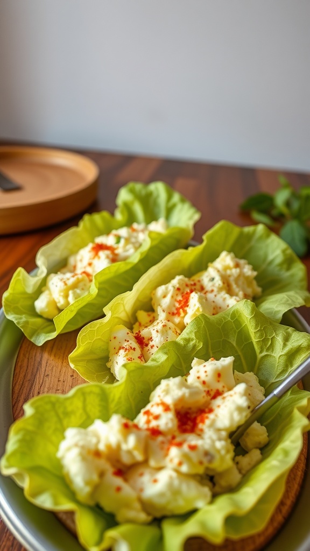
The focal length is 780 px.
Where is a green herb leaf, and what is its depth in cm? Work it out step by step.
Location: (295, 236)
Edge pixels: (288, 221), (304, 255)
Apparent span = √((304 − 288)² + (255 − 221)²) = 38 px
Real span ≈ 3.2 cm
Depth = focal length × real span / apparent span = 780 × 3.2 / 38 = 65.7 cm
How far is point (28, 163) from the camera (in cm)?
78.0
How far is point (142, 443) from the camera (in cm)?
37.9
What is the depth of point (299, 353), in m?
0.45
